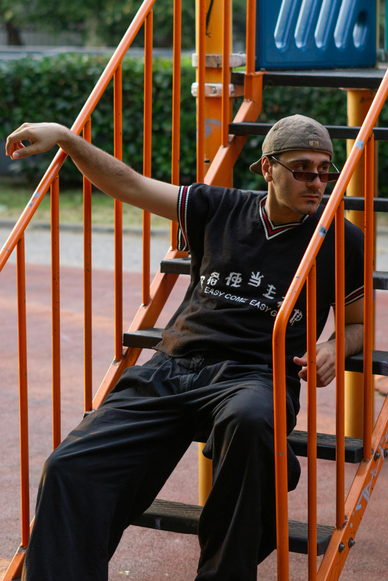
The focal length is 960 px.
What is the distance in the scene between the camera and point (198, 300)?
317 cm

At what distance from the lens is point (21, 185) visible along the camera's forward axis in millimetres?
14052

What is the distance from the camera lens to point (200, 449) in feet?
13.2

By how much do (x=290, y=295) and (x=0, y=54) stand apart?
15709mm

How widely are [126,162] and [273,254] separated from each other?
1038cm

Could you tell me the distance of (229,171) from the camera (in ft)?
13.0

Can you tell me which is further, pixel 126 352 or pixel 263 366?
pixel 126 352

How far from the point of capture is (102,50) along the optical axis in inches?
684

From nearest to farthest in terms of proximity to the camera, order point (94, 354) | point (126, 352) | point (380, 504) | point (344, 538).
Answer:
point (344, 538) < point (126, 352) < point (380, 504) < point (94, 354)

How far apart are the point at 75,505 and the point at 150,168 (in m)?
1.43

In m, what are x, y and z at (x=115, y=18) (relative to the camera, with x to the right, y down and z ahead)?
(-1.89, -6.58, 23.21)

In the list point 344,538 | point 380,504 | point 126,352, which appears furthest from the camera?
point 380,504

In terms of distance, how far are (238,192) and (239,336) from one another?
559 mm

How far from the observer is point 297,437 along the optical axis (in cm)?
305

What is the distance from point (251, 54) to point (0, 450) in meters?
2.28

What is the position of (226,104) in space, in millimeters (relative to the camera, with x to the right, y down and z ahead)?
(134, -766, 3958)

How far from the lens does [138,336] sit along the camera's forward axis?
3444 millimetres

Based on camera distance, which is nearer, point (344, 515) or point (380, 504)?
point (344, 515)

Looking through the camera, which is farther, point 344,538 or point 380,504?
point 380,504

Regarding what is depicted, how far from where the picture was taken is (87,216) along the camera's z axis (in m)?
3.27

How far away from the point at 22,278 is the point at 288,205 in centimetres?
88

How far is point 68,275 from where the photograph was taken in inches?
353

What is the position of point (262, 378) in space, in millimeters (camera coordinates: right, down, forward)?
(209, 267, 2938)
